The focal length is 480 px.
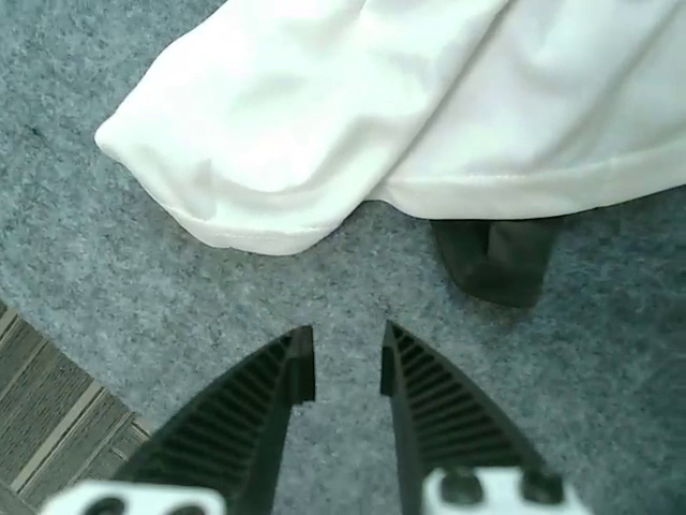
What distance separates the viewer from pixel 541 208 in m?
0.18

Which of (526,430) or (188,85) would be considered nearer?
(188,85)

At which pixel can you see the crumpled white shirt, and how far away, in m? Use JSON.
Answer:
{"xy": [375, 97], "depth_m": 0.157}

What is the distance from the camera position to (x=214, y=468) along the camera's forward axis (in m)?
0.08

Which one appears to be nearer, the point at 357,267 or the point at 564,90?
the point at 564,90

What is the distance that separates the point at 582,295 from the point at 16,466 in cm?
121.4

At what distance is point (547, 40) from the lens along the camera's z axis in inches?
5.94

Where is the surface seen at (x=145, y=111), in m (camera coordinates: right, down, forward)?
(-0.071, -0.054, 0.176)

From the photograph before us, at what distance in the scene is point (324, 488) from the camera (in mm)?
225

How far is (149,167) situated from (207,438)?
122 mm

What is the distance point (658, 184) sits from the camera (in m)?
0.18

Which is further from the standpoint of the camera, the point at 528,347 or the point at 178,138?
the point at 528,347

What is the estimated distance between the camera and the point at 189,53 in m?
0.17

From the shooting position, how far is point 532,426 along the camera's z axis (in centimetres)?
20.6

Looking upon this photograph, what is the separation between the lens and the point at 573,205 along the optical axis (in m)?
0.18

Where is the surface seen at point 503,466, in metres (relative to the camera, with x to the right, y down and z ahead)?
(0.027, 0.035, 0.082)

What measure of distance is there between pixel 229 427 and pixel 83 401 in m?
1.04

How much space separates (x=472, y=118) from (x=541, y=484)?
12.4 cm
